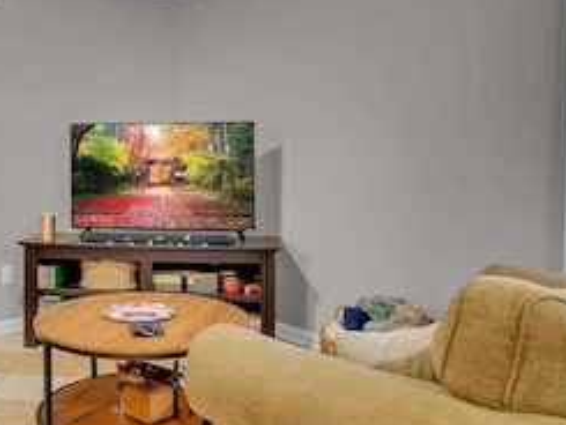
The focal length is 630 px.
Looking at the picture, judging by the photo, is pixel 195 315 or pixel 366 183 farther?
pixel 366 183

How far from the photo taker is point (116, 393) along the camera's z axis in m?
2.87

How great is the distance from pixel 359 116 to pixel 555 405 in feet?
8.37

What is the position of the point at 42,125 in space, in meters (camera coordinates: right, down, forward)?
(-1.62, -0.58, 3.96)

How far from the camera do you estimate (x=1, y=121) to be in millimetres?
3763

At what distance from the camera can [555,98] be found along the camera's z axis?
3.00 meters

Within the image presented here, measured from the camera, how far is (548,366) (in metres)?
1.27

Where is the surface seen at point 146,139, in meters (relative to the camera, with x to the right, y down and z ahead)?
(-0.86, -0.46, 3.79)

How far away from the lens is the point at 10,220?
12.7 ft

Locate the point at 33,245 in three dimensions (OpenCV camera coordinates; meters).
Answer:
(-1.51, 0.20, 3.62)

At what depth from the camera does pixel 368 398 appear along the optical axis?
4.61ft

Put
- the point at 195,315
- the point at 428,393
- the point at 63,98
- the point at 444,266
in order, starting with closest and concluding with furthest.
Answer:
the point at 428,393
the point at 195,315
the point at 444,266
the point at 63,98

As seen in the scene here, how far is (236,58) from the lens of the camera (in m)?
4.21

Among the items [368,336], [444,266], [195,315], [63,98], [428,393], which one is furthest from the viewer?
[63,98]

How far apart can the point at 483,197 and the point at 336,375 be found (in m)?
2.00

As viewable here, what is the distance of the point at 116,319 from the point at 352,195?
1.67m

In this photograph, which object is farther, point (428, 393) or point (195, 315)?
point (195, 315)

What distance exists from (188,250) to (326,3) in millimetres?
1672

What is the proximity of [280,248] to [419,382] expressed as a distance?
2.40 metres

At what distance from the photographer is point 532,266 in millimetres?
3168

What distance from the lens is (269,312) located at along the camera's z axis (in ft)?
12.3

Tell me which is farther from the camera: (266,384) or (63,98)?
(63,98)

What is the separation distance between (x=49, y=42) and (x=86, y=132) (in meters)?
0.75
